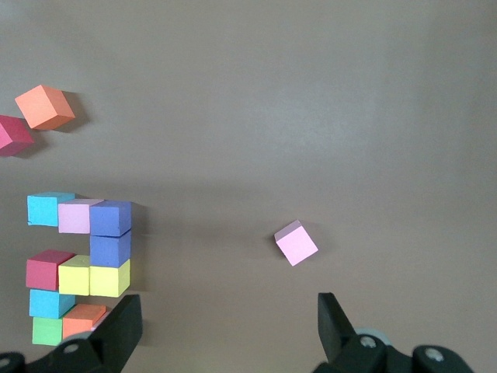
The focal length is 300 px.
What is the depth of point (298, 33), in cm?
59.1
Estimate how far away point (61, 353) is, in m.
0.100
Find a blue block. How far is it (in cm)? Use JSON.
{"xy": [49, 305], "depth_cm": 60.8}
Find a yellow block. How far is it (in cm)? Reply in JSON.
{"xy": [109, 281], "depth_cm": 59.9}
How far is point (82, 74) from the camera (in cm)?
61.0
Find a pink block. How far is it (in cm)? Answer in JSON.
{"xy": [293, 241], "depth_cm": 57.8}
